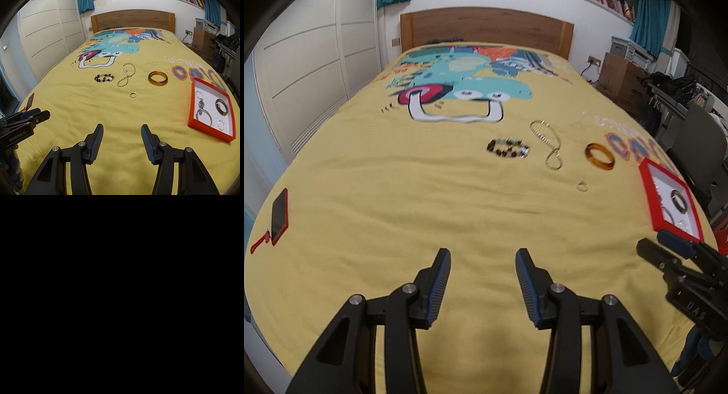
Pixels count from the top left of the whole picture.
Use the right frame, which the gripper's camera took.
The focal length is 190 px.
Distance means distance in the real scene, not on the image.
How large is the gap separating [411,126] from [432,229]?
275 mm

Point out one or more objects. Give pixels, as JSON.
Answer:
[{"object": "chair", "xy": [695, 145]}, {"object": "red phone", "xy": [279, 214]}]

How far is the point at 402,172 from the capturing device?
0.289 m

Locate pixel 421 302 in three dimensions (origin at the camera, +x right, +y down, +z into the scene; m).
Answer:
(-0.027, 0.043, 0.070)

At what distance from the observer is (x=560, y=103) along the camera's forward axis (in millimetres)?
513

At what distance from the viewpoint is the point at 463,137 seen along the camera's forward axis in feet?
1.143

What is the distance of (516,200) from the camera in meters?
0.267

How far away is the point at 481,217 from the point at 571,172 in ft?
0.619

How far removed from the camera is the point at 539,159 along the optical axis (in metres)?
0.320

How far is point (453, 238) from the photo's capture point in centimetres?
22.9

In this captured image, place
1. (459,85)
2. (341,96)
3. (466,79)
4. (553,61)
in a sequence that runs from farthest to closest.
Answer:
(553,61) → (341,96) → (466,79) → (459,85)

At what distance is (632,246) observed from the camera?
0.724ft

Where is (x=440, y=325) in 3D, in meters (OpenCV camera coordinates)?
(-0.047, 0.130, 0.168)

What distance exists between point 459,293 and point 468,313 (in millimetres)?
26

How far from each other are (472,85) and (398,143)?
391 millimetres

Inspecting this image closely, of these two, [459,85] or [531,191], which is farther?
[459,85]

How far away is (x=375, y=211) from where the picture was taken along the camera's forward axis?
245mm

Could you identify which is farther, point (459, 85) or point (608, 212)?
point (459, 85)
